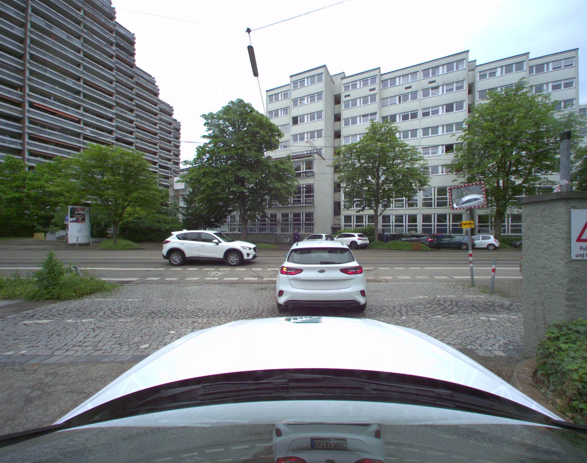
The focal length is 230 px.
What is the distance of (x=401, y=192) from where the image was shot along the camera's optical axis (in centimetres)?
2029

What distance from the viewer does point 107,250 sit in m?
20.1

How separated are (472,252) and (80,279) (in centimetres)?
1104

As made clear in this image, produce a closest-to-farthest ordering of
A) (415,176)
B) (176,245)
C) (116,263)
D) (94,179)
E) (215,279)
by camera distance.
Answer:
(215,279) → (176,245) → (116,263) → (415,176) → (94,179)

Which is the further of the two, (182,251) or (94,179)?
(94,179)

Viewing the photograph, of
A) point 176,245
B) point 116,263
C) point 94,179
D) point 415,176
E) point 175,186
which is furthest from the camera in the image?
point 175,186

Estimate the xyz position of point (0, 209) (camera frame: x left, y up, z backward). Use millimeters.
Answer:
(34478, 2509, -27830)

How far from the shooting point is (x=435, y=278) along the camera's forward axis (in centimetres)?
816

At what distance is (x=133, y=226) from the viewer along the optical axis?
27455 mm

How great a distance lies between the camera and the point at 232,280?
8012mm

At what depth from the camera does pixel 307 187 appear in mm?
30066

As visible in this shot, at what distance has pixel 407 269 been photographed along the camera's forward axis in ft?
31.9

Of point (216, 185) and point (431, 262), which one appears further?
point (216, 185)

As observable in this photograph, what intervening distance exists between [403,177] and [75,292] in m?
21.7

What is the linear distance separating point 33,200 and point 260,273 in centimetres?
4437

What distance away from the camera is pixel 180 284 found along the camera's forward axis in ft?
24.6

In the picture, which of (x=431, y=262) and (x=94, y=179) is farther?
(x=94, y=179)

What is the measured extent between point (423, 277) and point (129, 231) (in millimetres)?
30794

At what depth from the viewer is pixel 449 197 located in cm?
696

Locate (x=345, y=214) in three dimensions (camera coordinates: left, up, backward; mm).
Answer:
(-8173, 2554, -35059)

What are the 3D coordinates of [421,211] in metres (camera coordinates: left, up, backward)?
(-18.29, 2.79, -31.71)

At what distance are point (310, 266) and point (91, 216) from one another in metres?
33.1

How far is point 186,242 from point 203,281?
141 inches
